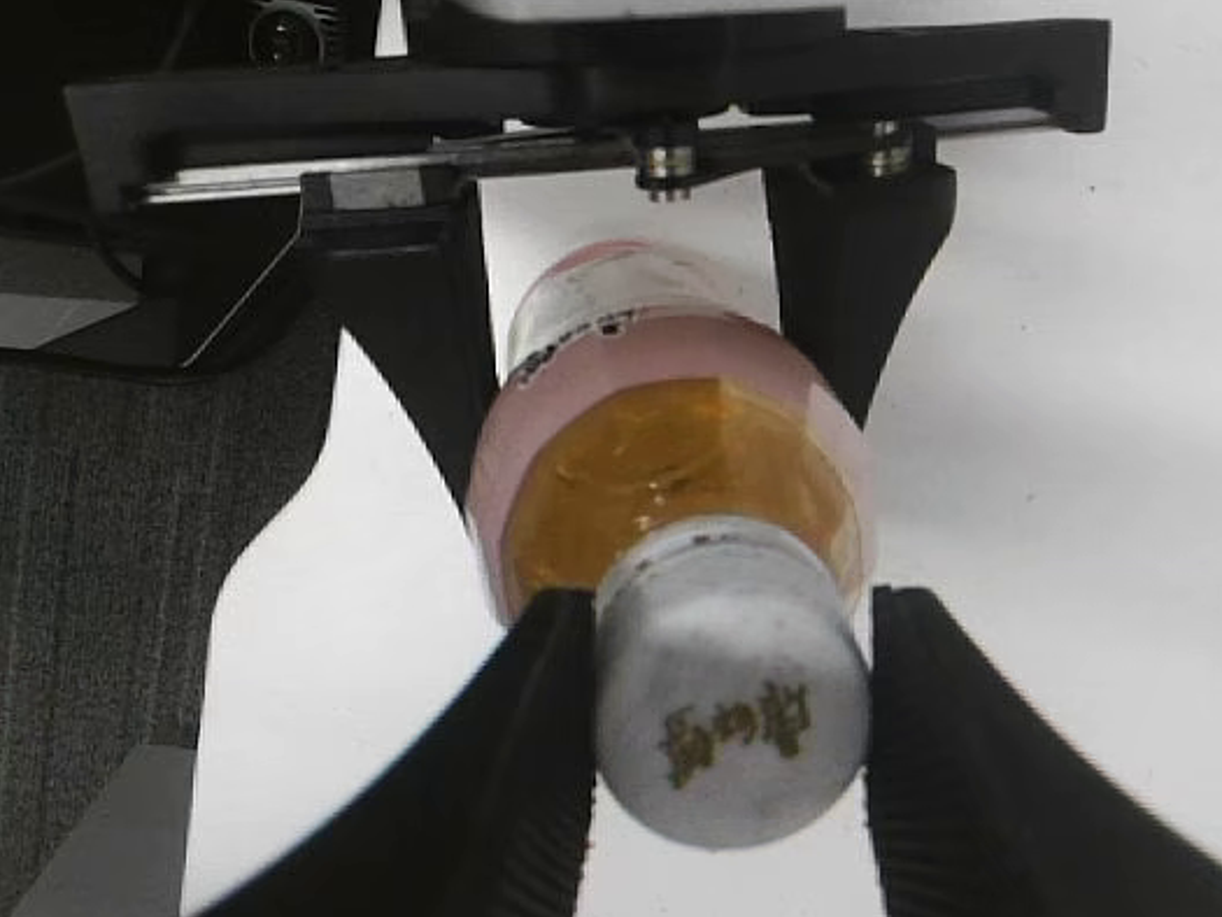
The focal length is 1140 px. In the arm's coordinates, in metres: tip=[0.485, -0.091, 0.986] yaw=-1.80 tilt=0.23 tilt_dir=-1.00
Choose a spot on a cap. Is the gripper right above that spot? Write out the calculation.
Cap: at (732, 715)
Spot straight below the gripper: (737, 679)
Offset right in the image ≈ -0.002 m
Offset up in the image ≈ 0.000 m
Image right, in the arm's axes = (cos(yaw), sin(yaw)) = (cos(-1.80), sin(-1.80)) = (-0.227, -0.974)
Image up, in the arm's axes = (-sin(yaw), cos(yaw)) = (0.974, -0.227)
Move = offset right * image right + offset up * image up = -0.002 * (-0.227, -0.974) + 0.000 * (0.974, -0.227) = (0.000, 0.002) m
Goal = tip + move = (0.485, -0.091) + (0.000, 0.002) = (0.485, -0.089) m
Length of the move = sqrt(0.000^2 + 0.002^2) = 0.002 m
Lined up (within 0.02 m)? 0.002 < 0.02, so yes
